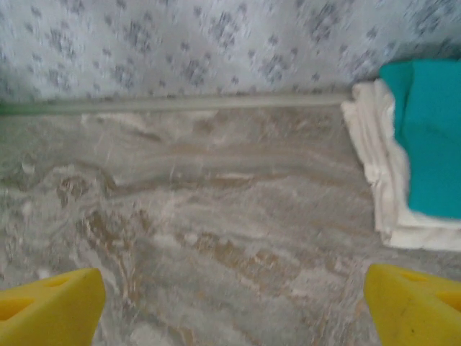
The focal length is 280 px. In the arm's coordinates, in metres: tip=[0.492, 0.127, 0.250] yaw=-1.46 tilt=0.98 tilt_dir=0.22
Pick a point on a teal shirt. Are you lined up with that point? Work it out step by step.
Teal shirt: pixel (432, 144)
Going straight down, the gripper lands at: (270, 317)
Offset right in the image ≈ 0.182 m
Offset up in the image ≈ 0.151 m
Image right, in the arm's axes = (cos(yaw), sin(yaw)) = (cos(-1.46), sin(-1.46)) = (0.111, -0.994)
Image up, in the arm's axes = (-sin(yaw), cos(yaw)) = (0.994, 0.111)
Move = offset right * image right + offset up * image up = 0.182 * (0.111, -0.994) + 0.151 * (0.994, 0.111) = (0.170, -0.164) m
Goal = tip + move = (0.492, 0.127) + (0.170, -0.164) = (0.662, -0.037) m
Distance to move = sqrt(0.170^2 + (-0.164)^2) = 0.236 m
Lined up (within 0.02 m)? 0.236 >= 0.02, so no
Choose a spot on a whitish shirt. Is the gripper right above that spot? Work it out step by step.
Whitish shirt: pixel (371, 166)
Going straight down, the gripper lands at: (270, 317)
Offset right in the image ≈ 0.128 m
Offset up in the image ≈ 0.151 m
Image right, in the arm's axes = (cos(yaw), sin(yaw)) = (cos(-1.46), sin(-1.46)) = (0.111, -0.994)
Image up, in the arm's axes = (-sin(yaw), cos(yaw)) = (0.994, 0.111)
Move = offset right * image right + offset up * image up = 0.128 * (0.111, -0.994) + 0.151 * (0.994, 0.111) = (0.164, -0.110) m
Goal = tip + move = (0.492, 0.127) + (0.164, -0.110) = (0.656, 0.017) m
Distance to move = sqrt(0.164^2 + (-0.110)^2) = 0.197 m
Lined up (within 0.02 m)? 0.197 >= 0.02, so no
